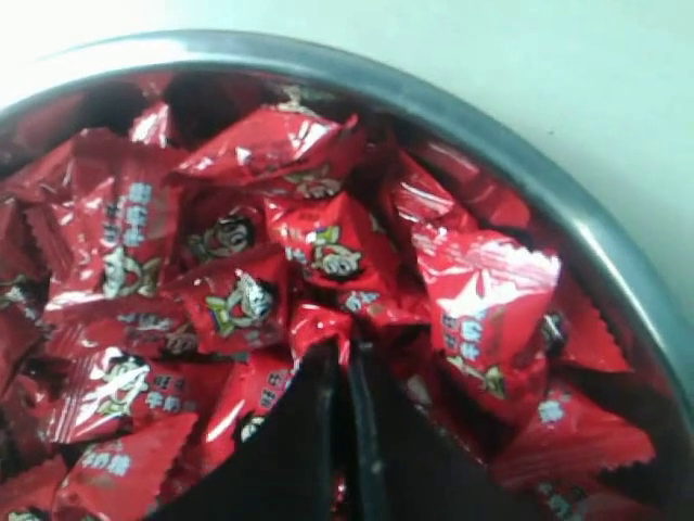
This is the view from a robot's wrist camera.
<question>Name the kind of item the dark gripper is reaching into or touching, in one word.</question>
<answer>candies</answer>
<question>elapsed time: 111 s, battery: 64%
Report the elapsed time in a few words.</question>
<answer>111 s</answer>
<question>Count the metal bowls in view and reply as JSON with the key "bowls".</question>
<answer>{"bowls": 1}</answer>
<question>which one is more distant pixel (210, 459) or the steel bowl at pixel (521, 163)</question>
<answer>pixel (210, 459)</answer>
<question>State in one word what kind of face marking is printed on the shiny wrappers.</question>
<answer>cartoon</answer>
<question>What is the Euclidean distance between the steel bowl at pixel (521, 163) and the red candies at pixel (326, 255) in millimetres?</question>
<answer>about 45 mm</answer>
